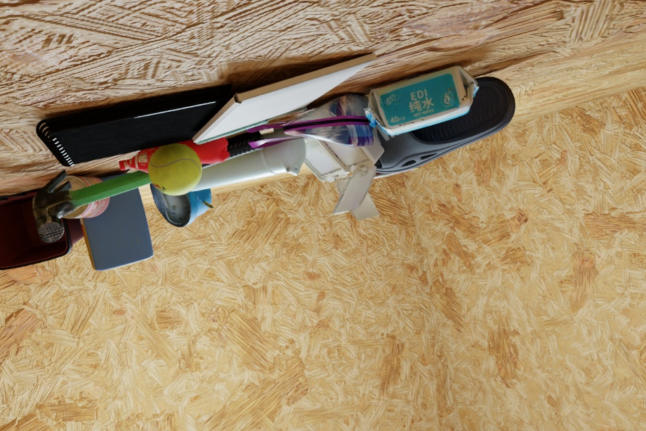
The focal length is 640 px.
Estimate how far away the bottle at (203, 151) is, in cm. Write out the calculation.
Edge pixels: (119, 162), (228, 149)
True size ~ 14.5 cm
Apparent size = sqrt((228 - 119)**2 + (162 - 149)**2) = 110 px
Distance = focal length * true size / apparent size = 640 * 14.5 / 110 = 84.4 cm
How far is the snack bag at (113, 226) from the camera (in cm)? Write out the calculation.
Edge pixels: (110, 197), (129, 264)
True size ~ 12.4 cm
Apparent size = sqrt((129 - 110)**2 + (264 - 197)**2) = 70 px
Distance = focal length * true size / apparent size = 640 * 12.4 / 70 = 113.4 cm
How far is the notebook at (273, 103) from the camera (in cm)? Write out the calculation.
Edge pixels: (193, 140), (375, 54)
True size ~ 20.8 cm
Apparent size = sqrt((375 - 193)**2 + (140 - 54)**2) = 201 px
Distance = focal length * true size / apparent size = 640 * 20.8 / 201 = 66.2 cm
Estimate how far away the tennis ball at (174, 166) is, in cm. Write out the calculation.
Edge pixels: (147, 170), (202, 170)
True size ~ 6.9 cm
Apparent size = 202 - 147 = 55 px
Distance = focal length * true size / apparent size = 640 * 6.9 / 55 = 80.3 cm
